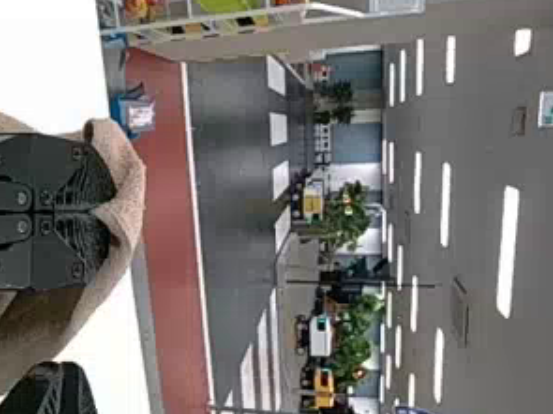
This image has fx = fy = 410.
Prompt: Does the gap between the lens and the spot at pixel (x=246, y=338) exceed 200 centimetres?
Response: yes

Prompt: Between the spot at pixel (x=160, y=261) and the spot at pixel (x=276, y=190), what's the distance, in centimeters? Write numbers in words.
Response: four hundred ninety centimetres

Prompt: The spot at pixel (x=165, y=274) vs the spot at pixel (x=276, y=190): is the first one farther from the camera?
Response: no

Prompt: which of the spot at pixel (x=214, y=8) and the spot at pixel (x=143, y=259) does the camera see from farther away
Response: the spot at pixel (x=143, y=259)

Prompt: need distance the spot at pixel (x=246, y=338) to the spot at pixel (x=214, y=8)
(Unit: centimeters) Write numbers in words.
Response: four hundred twenty-three centimetres

Prompt: What distance separates the spot at pixel (x=165, y=201) from the camera, in centimeters? Write numbers in words.
Response: two hundred sixty-eight centimetres

Prompt: Between the spot at pixel (x=165, y=201) and the spot at pixel (x=143, y=259), how far is it, in centimeters? Write numbers in words.
Response: forty-eight centimetres

